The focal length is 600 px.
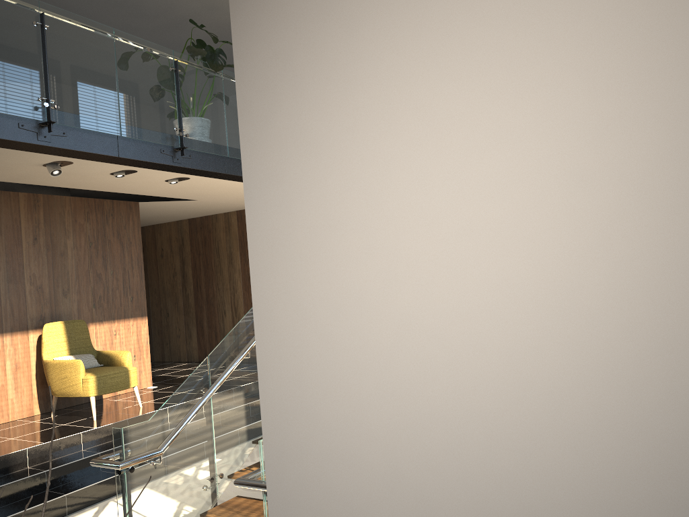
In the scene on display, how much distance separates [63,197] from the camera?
769 cm

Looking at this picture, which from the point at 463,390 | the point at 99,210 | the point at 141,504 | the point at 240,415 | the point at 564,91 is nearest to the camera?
the point at 564,91

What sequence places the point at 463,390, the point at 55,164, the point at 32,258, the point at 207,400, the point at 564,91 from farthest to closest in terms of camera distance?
the point at 32,258 → the point at 55,164 → the point at 207,400 → the point at 463,390 → the point at 564,91

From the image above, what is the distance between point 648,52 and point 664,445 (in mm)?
295

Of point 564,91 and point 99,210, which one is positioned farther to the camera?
point 99,210

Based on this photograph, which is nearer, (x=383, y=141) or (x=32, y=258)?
(x=383, y=141)

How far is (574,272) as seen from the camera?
48 cm

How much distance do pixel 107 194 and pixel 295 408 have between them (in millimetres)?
9970

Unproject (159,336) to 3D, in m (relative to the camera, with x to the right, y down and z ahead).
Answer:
(-3.62, 1.38, 11.70)

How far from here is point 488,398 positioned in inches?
20.4

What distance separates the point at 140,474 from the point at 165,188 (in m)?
4.81

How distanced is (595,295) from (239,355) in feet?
13.5

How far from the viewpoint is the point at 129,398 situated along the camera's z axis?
307 inches

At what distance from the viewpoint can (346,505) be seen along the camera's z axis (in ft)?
1.95

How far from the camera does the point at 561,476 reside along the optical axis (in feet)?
1.60

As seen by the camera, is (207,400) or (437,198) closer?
(437,198)

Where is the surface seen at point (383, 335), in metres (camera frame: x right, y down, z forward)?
(0.04, 0.07, 0.57)

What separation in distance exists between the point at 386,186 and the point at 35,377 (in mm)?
7755

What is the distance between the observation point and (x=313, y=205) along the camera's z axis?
61 centimetres

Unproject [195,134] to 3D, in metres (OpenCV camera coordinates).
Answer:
(-1.64, -1.45, 6.55)

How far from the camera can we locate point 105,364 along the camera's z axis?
24.2ft

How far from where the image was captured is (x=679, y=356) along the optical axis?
1.44ft

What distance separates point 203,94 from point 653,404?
6.82 m
